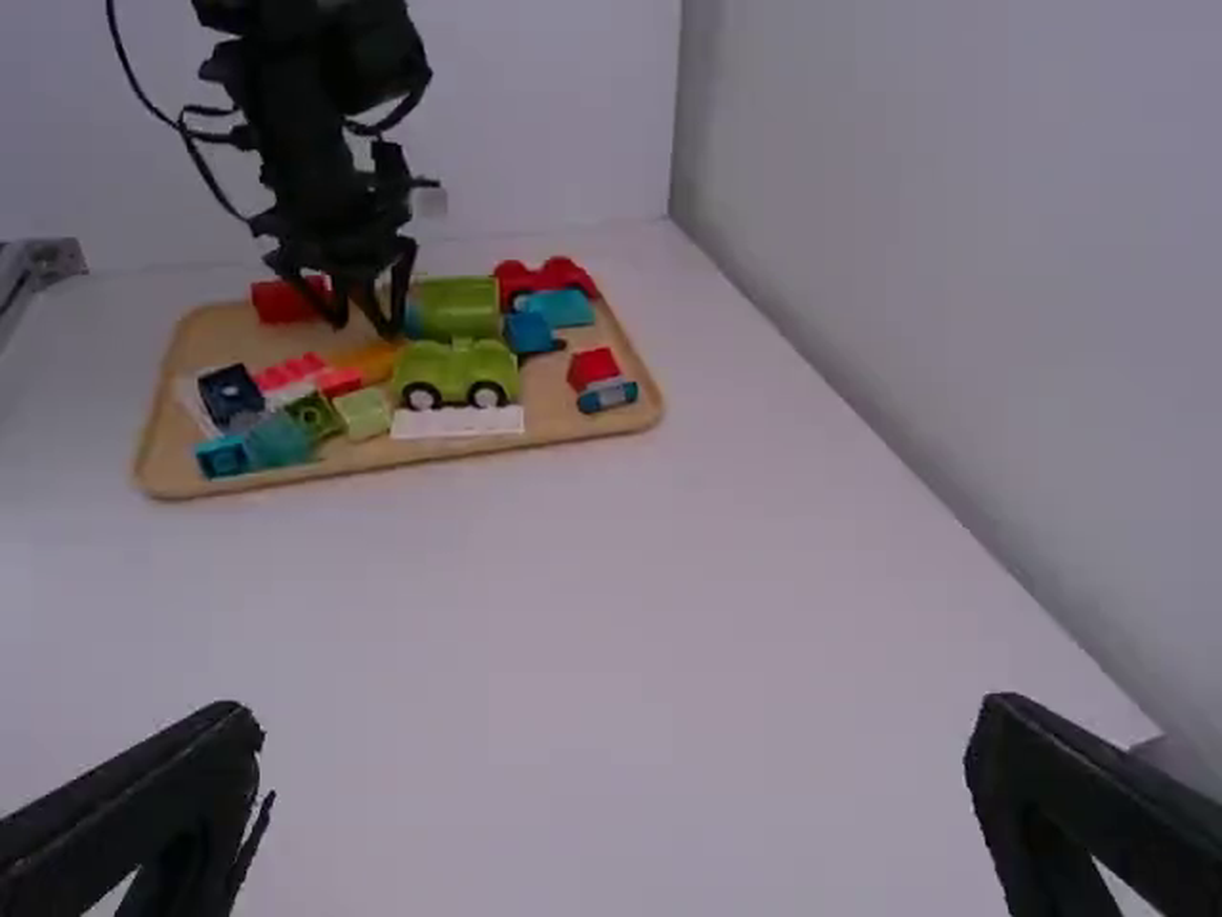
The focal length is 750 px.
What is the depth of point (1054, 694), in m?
0.403
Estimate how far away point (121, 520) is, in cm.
47.5
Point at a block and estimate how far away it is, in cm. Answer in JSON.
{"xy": [367, 411], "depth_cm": 53.7}
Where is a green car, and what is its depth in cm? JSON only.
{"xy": [472, 373], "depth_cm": 57.1}
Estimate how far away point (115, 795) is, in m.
0.069
